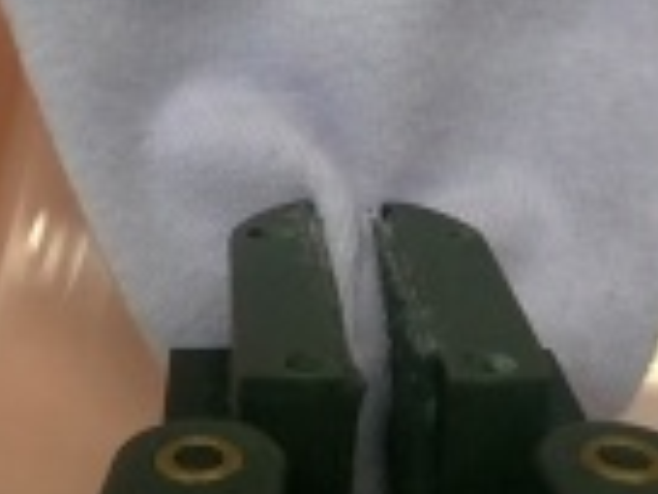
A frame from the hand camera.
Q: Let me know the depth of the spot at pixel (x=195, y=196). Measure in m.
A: 0.10 metres.
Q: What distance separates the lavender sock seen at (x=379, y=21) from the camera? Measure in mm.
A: 97 millimetres.
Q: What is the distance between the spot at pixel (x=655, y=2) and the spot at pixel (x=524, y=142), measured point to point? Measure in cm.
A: 2 centimetres.
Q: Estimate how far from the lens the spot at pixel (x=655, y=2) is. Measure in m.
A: 0.10 metres.
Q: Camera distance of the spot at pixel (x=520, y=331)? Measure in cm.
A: 8 centimetres.
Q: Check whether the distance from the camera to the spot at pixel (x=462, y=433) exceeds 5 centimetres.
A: Yes.
